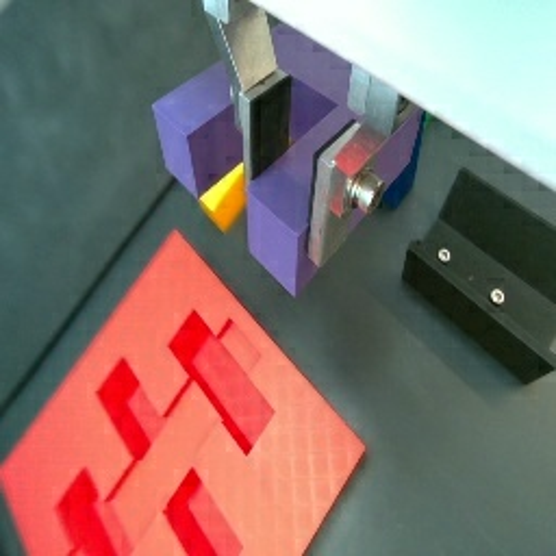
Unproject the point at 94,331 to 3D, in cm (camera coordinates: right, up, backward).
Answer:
(-20.6, -4.4, -39.3)

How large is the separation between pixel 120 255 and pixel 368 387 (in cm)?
31.0

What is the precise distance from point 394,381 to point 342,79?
19.9 centimetres

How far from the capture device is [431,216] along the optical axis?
34.0cm

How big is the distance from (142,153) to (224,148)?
0.256m

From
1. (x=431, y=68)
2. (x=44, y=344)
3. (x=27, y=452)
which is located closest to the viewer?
(x=431, y=68)

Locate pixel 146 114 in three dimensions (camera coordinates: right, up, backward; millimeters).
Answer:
(-149, 149, -405)

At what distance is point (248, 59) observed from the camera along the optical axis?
0.135 m

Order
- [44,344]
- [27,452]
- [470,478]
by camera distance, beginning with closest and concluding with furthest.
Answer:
[470,478] → [27,452] → [44,344]

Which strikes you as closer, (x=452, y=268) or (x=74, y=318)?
(x=452, y=268)

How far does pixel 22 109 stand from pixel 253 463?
1.189 ft

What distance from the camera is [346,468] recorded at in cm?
24.2

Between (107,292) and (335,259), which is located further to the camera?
(107,292)

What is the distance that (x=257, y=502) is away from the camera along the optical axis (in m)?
0.249

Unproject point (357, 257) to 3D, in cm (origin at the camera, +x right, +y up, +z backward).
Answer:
(8.7, 1.7, -34.5)

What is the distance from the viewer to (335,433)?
250mm

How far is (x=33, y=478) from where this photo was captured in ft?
0.970

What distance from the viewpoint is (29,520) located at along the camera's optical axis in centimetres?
28.5

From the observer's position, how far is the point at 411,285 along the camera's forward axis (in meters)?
0.321

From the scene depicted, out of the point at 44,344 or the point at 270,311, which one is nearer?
the point at 270,311

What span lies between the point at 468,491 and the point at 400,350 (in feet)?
0.314

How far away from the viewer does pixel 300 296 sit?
347 millimetres

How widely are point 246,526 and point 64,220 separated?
32.0cm
